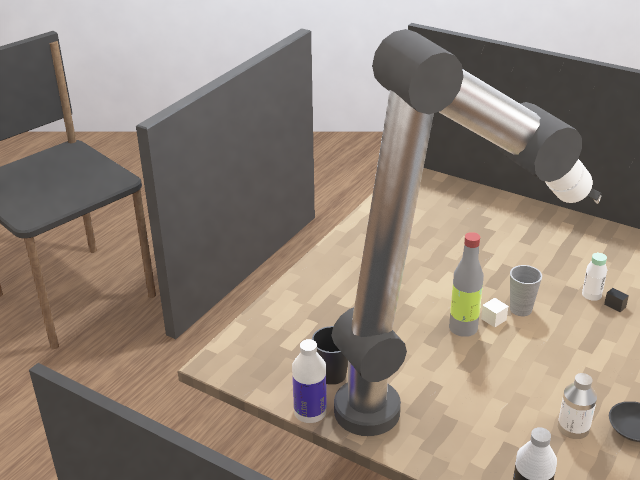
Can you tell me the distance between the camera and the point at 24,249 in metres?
3.347

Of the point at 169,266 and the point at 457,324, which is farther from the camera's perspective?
the point at 169,266

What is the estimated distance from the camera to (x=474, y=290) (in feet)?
5.867

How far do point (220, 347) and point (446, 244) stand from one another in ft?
2.042

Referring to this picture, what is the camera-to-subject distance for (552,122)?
54.84 inches

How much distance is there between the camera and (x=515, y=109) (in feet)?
4.500

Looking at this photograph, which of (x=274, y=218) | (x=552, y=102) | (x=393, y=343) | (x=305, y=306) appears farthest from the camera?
(x=274, y=218)

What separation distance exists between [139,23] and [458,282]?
250.6cm

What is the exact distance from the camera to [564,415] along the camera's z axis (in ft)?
5.270

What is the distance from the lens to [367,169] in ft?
12.490

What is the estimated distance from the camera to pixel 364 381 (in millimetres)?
1585

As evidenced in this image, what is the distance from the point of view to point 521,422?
5.426 ft

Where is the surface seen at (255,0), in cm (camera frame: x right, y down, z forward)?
(-27.1, -100.7, 375.7)

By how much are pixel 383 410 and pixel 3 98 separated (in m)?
1.803

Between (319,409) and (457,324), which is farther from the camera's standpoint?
(457,324)

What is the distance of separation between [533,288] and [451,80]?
2.288ft

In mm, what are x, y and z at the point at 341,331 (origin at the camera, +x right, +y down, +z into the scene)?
(38, 161, 1572)
